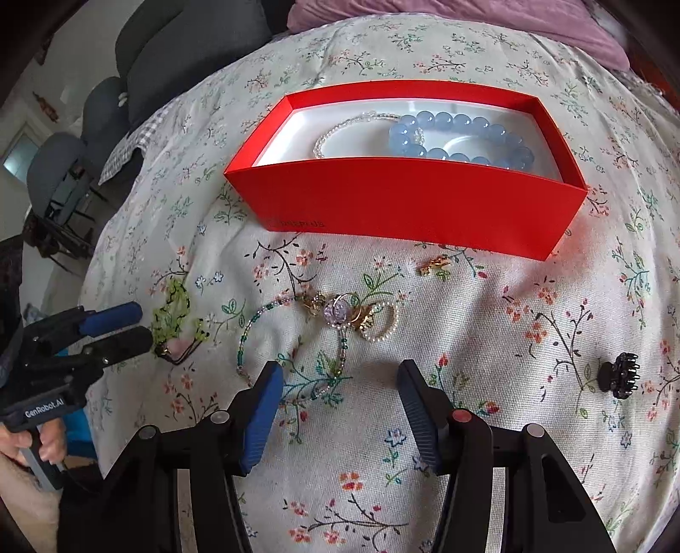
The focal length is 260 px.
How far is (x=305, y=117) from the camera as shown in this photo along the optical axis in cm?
15.4

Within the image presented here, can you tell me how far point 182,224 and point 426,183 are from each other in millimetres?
212

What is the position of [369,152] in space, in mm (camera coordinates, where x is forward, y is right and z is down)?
(127, 15, -80)

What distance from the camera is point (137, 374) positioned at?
0.16 m

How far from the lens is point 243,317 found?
15.3 cm

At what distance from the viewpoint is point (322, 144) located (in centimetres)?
14.1

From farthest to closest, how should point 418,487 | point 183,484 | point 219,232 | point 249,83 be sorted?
point 249,83 → point 219,232 → point 183,484 → point 418,487

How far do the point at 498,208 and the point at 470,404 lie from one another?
0.09m

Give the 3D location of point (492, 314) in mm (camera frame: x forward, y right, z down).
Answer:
(111, 73, 7)

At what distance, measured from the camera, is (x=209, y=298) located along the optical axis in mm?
165

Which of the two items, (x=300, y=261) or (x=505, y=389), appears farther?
(x=300, y=261)

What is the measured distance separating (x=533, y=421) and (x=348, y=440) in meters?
0.09

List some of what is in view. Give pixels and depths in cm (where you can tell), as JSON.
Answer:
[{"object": "blue bead bracelet", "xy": [463, 136]}, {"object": "red box", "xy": [407, 204], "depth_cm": 11.3}, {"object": "clear bead bracelet", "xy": [340, 132]}, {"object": "green bead bracelet", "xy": [174, 310]}]

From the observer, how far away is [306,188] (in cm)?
12.1

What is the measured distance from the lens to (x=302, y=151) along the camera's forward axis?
144 mm

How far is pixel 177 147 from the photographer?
35.4cm

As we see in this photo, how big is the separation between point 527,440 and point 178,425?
18.7 centimetres

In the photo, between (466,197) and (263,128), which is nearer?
(466,197)
